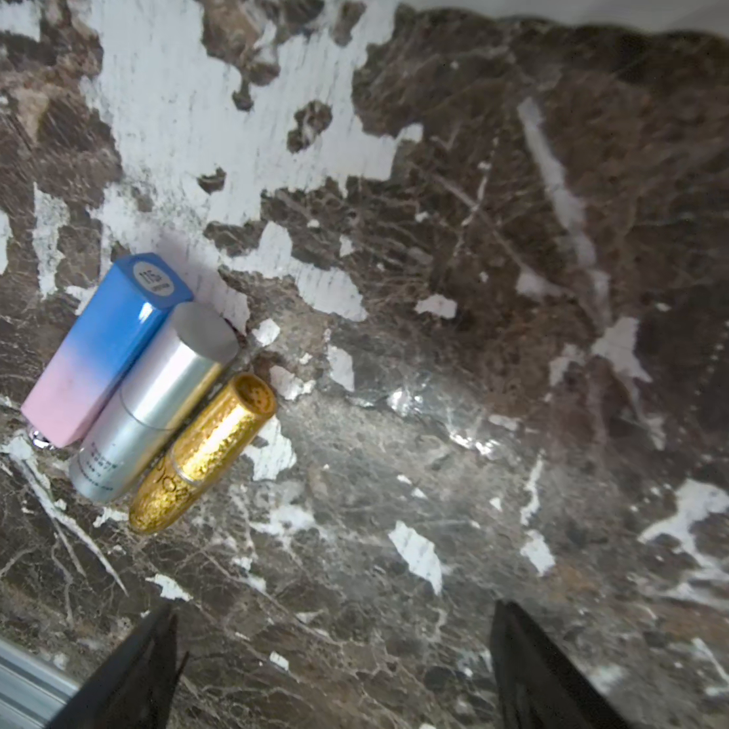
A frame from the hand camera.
the gold glitter tube approach depth from fingertips	1.9 in
lateral correction for the gold glitter tube	left
